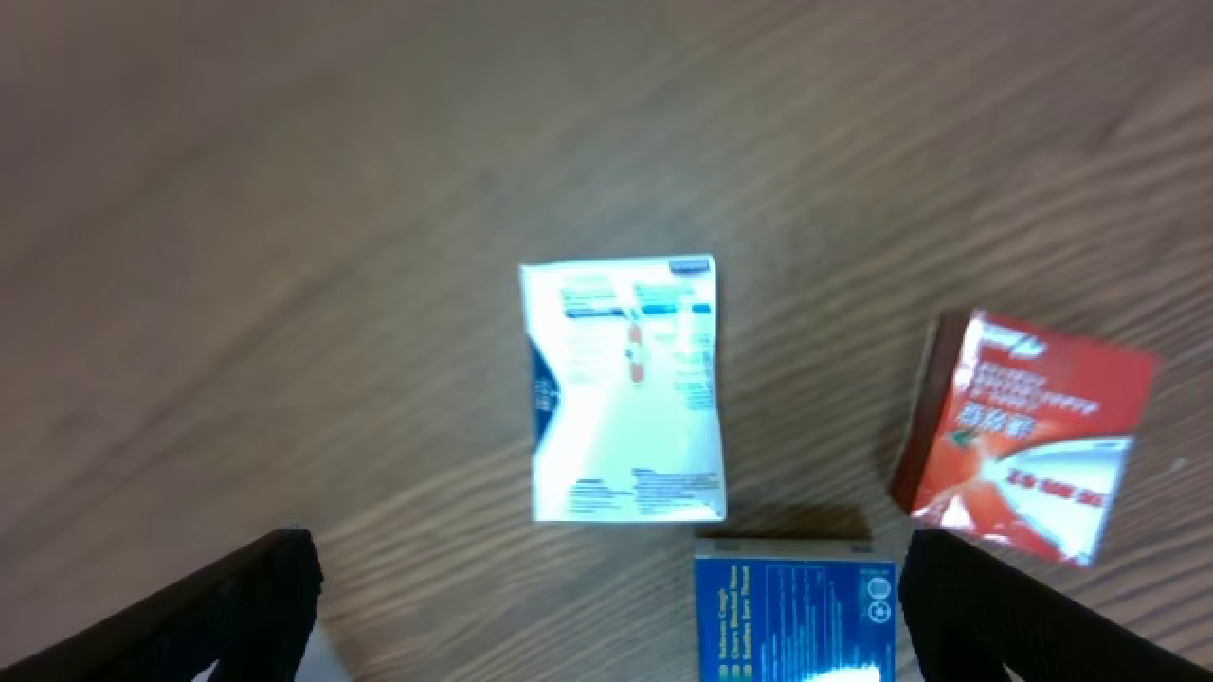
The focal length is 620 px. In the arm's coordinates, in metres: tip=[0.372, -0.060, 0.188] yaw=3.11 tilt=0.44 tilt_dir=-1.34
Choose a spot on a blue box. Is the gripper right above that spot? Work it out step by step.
Blue box: pixel (793, 597)
Where the gripper would land: (648, 423)
Offset right in the image ≈ 0.060 m
Offset up in the image ≈ -0.072 m
Image right, in the arm's axes = (cos(yaw), sin(yaw)) = (cos(3.11), sin(3.11)) = (-1.000, 0.032)
Image up, in the arm's axes = (-sin(yaw), cos(yaw)) = (-0.032, -1.000)
Move = offset right * image right + offset up * image up = 0.060 * (-1.000, 0.032) + (-0.072) * (-0.032, -1.000) = (-0.058, 0.074) m
Goal = tip + move = (0.372, -0.060) + (-0.058, 0.074) = (0.314, 0.014) m
Distance to move = sqrt((-0.058)^2 + 0.074^2) = 0.094 m
Lined up (within 0.02 m)? 0.094 >= 0.02, so no
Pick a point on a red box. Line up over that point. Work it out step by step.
Red box: pixel (1033, 394)
Where the gripper would land: (648, 423)
Offset right in the image ≈ 0.151 m
Offset up in the image ≈ 0.014 m
Image right, in the arm's axes = (cos(yaw), sin(yaw)) = (cos(3.11), sin(3.11)) = (-1.000, 0.032)
Image up, in the arm's axes = (-sin(yaw), cos(yaw)) = (-0.032, -1.000)
Move = offset right * image right + offset up * image up = 0.151 * (-1.000, 0.032) + 0.014 * (-0.032, -1.000) = (-0.151, -0.009) m
Goal = tip + move = (0.372, -0.060) + (-0.151, -0.009) = (0.221, -0.069) m
Distance to move = sqrt((-0.151)^2 + (-0.009)^2) = 0.151 m
Already lined up (within 0.02 m)? 0.151 >= 0.02, so no
